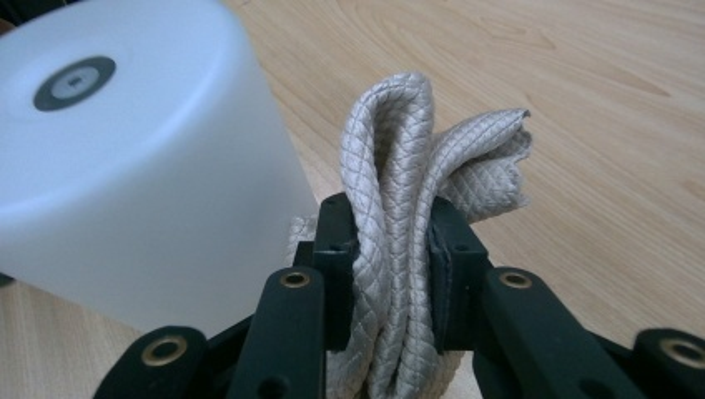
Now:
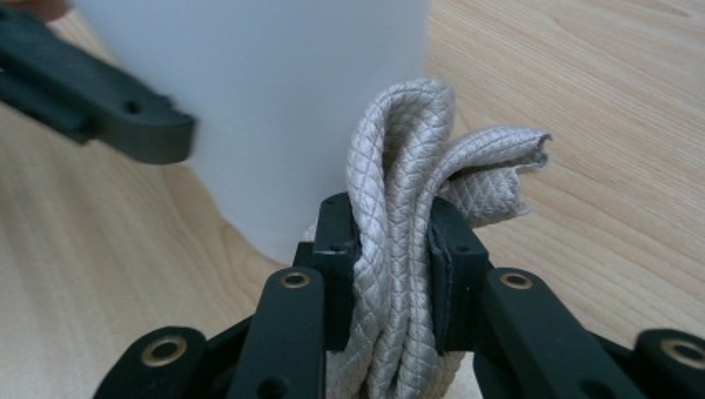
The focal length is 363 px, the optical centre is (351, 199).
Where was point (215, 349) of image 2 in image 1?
on the gripper
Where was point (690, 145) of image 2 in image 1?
[643, 249]
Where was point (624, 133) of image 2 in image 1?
[576, 231]
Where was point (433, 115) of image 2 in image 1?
moved
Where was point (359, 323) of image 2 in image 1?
moved
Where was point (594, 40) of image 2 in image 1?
[563, 121]
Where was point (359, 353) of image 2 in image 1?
moved
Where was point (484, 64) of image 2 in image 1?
hidden
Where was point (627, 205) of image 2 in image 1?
hidden
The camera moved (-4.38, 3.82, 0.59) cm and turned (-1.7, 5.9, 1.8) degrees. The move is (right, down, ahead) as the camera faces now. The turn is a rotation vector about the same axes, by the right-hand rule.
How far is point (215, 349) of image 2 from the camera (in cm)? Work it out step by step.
Same point in image 1: it moves with the camera, so can't triangulate
Depth by eye ≈ 6.1 cm
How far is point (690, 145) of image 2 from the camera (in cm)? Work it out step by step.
Same point in image 1: (643, 249)
Lens distortion: small
Without the rotation = (643, 249) rotated by (1.7, -5.9, -1.8) degrees = (586, 227)
Shift in x = 586 − 690 = -104 px
Pixels from centre = 586 − 351 = 235 px
Depth = (focal length × move right − pixels from centre × move ahead) / shift = (363 × (-4.38) − 235 × 0.59) / (-104) = (-1589.94 − 138.65) / (-104) = -1728.59 / (-104) = 16.6 cm
